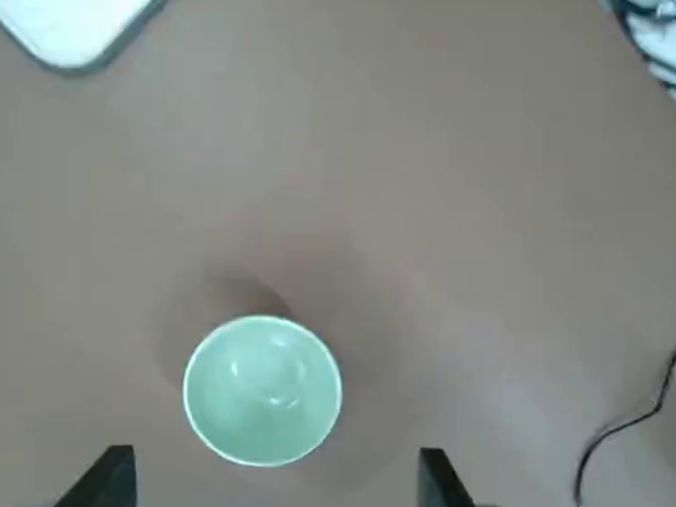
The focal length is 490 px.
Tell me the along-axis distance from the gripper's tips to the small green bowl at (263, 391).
256 millimetres or so.
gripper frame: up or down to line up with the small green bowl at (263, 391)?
It's down in the gripper's frame.
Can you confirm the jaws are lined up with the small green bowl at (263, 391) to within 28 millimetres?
no
